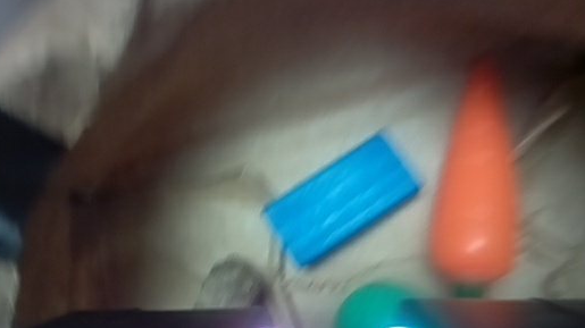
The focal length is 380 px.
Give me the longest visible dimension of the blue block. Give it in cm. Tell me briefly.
It's 6.0 centimetres long.

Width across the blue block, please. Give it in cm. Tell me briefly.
Close to 3.1 centimetres.

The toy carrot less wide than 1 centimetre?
no

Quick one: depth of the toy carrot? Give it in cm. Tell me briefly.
13.8 centimetres or so.

